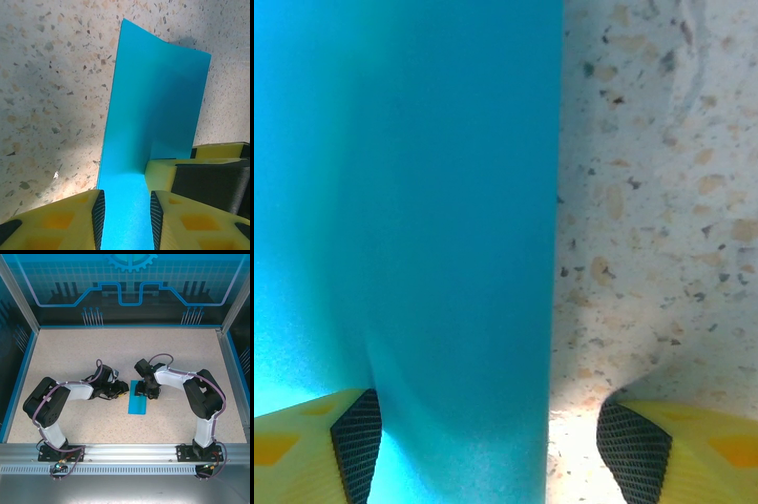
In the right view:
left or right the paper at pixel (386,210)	left
